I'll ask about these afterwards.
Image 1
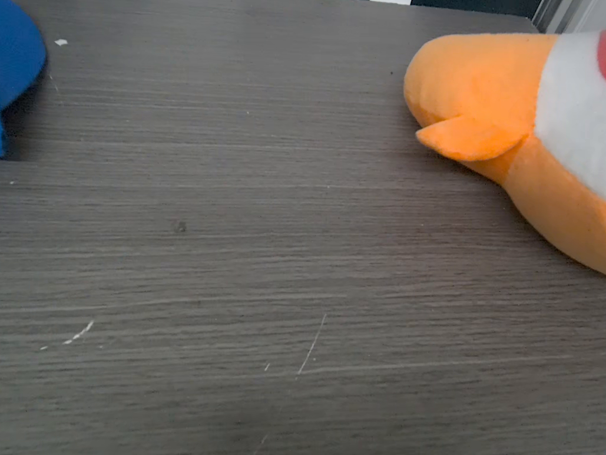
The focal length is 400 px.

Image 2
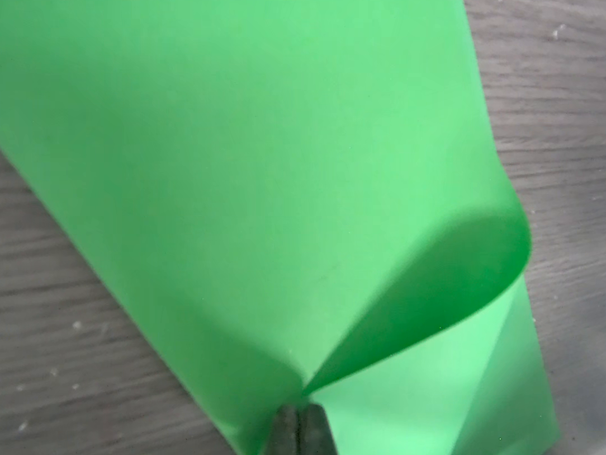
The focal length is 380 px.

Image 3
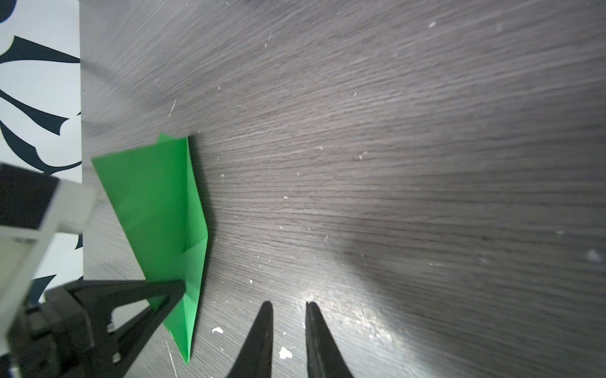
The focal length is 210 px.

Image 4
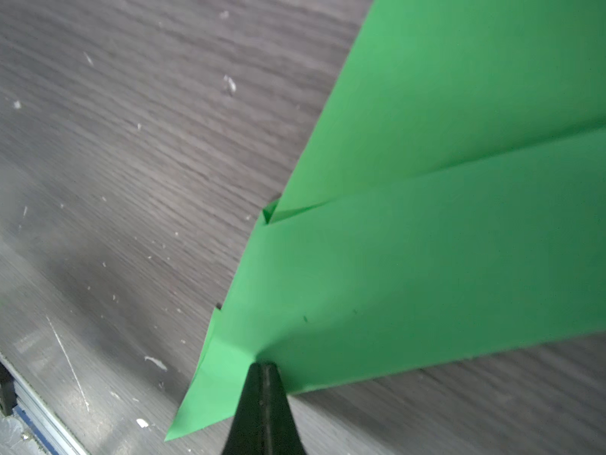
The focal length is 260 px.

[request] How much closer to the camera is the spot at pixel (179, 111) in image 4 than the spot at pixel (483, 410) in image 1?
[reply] 7.6 centimeters
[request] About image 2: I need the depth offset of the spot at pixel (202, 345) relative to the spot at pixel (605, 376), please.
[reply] -7.5 centimeters
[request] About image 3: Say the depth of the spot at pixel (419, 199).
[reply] 9.6 centimeters
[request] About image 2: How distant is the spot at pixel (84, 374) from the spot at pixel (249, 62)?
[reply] 6.6 centimeters
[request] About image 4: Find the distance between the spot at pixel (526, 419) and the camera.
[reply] 7.0 centimeters
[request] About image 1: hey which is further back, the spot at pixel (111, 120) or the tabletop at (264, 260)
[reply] the spot at pixel (111, 120)
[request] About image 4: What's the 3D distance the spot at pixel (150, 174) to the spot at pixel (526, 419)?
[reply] 12.6 centimeters
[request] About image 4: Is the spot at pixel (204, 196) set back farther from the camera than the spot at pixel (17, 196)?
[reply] nope
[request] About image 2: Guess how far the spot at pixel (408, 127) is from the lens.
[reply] 8.9 centimeters
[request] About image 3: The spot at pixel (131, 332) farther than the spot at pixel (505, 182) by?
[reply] 9.2 centimeters
